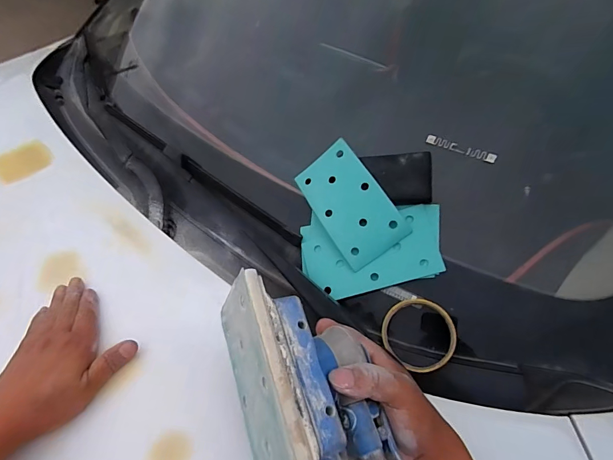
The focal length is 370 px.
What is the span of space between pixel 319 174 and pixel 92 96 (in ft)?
2.375

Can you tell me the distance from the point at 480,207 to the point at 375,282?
59.2 centimetres

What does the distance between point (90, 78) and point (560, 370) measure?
4.047ft

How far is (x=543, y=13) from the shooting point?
850mm

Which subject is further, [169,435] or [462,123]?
[462,123]

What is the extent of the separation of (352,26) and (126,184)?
855 millimetres

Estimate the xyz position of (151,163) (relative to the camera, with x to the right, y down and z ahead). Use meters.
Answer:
(-0.325, -0.139, 0.790)

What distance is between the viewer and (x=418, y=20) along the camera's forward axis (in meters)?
1.069

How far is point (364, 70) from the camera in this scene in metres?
1.173

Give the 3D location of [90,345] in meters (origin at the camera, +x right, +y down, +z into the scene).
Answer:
(-0.253, 0.136, 0.436)

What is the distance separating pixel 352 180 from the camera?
0.552 metres

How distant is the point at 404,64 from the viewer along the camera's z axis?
3.715 ft

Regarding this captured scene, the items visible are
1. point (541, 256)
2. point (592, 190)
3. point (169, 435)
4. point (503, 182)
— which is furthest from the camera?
point (503, 182)

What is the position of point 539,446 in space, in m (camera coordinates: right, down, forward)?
(0.276, 0.257, 0.429)

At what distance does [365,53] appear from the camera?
1164mm

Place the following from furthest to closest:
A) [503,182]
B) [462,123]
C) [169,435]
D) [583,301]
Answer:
[462,123] → [503,182] → [583,301] → [169,435]

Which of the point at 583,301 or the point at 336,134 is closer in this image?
the point at 583,301

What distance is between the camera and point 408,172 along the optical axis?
1.761 ft

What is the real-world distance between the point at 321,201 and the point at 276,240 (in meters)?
0.098

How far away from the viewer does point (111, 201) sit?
652 millimetres

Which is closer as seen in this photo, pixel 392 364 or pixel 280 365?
pixel 280 365

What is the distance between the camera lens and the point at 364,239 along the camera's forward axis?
0.529 meters

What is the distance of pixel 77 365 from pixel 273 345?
0.870 feet
